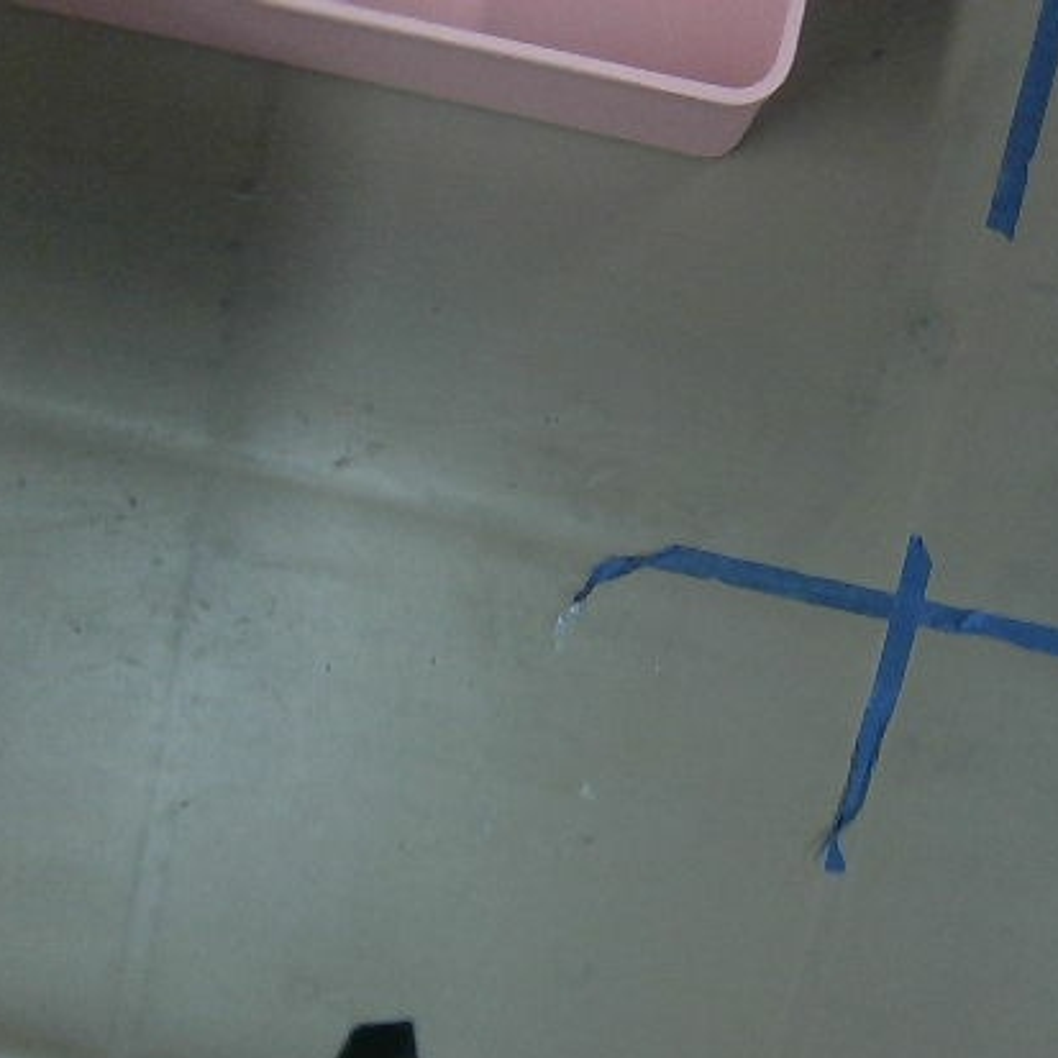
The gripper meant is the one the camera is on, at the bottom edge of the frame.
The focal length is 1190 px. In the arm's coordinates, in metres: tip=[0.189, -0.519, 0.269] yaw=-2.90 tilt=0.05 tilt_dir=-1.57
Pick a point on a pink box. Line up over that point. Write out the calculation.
Pink box: pixel (657, 44)
Where the gripper would land: (714, 724)
Offset right in the image ≈ -0.015 m
Offset up in the image ≈ 0.232 m
Image right, in the arm's axes = (cos(yaw), sin(yaw)) = (cos(-2.90), sin(-2.90)) = (-0.971, -0.239)
Image up, in the arm's axes = (-sin(yaw), cos(yaw)) = (0.239, -0.971)
Move = offset right × image right + offset up × image up = -0.015 × (-0.971, -0.239) + 0.232 × (0.239, -0.971) = (0.070, -0.222) m
New position = tip + move = (0.189, -0.519) + (0.070, -0.222) = (0.259, -0.741) m
Length of the move = √(0.070² + (-0.222)²) = 0.233 m
Already lined up (within 0.02 m)? 0.233 ≥ 0.02, so no
